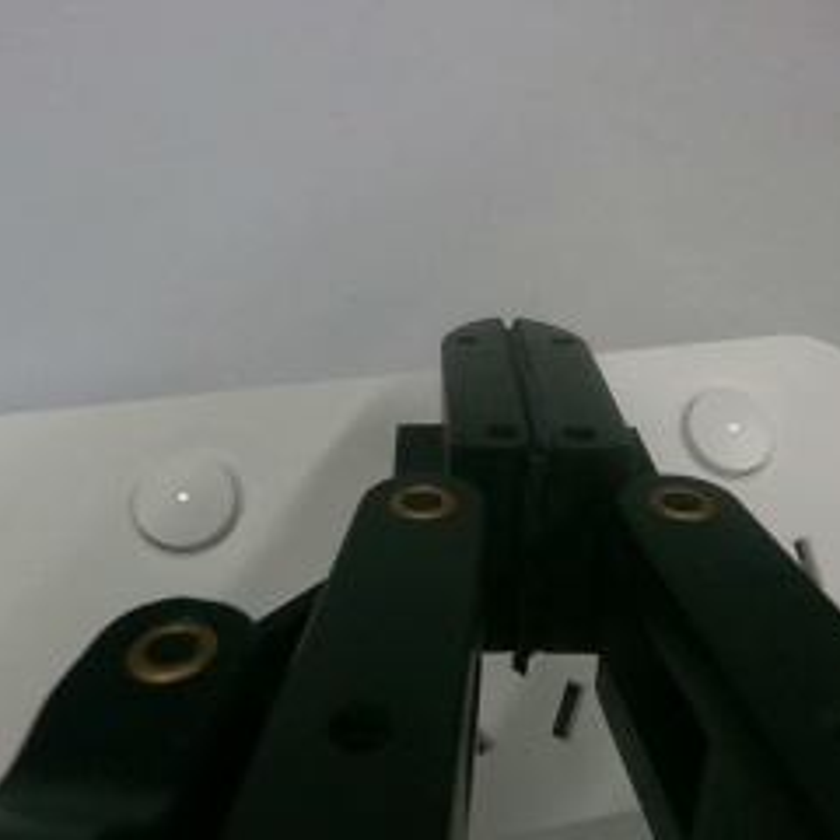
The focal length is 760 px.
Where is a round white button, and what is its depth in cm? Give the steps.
Position in the image: (187, 502)
Edge pixels: (134, 504), (236, 504)
Apparent size = 236 − 134 = 102 px
True size ≈ 1.4 cm
Distance = focal length × true size / apparent size = 760 × 1.4 / 102 = 10.4 cm
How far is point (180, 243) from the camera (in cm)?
16.1
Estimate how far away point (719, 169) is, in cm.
18.5
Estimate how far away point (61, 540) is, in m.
0.105
